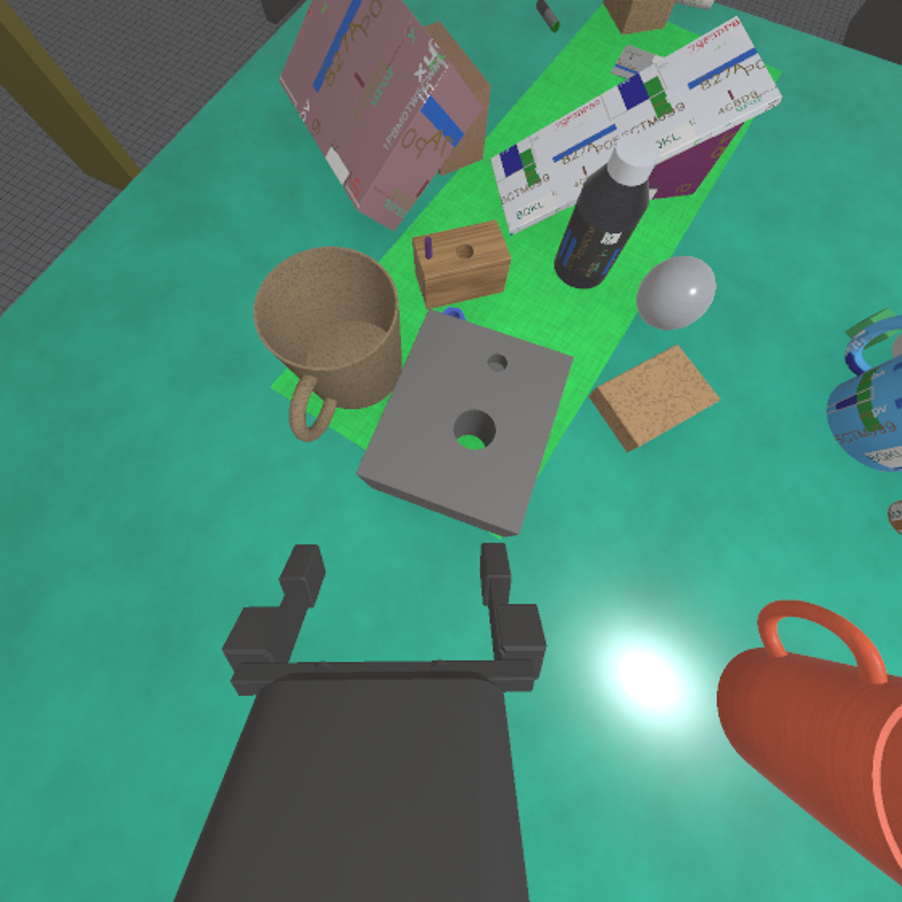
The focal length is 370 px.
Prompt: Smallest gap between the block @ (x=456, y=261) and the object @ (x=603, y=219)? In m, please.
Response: ~0.054 m

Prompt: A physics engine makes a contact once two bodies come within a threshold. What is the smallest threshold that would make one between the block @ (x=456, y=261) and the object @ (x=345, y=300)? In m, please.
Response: ~0.039 m

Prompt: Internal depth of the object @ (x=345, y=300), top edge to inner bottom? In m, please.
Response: ~0.074 m

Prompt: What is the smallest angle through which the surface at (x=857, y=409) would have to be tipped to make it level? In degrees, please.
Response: ~86°

